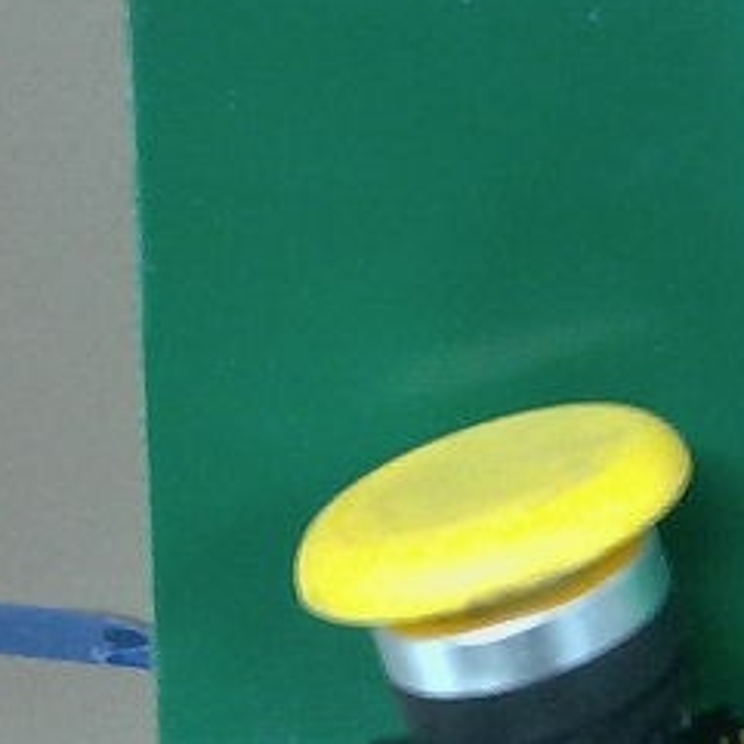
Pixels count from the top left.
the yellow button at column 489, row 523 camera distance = 5 in
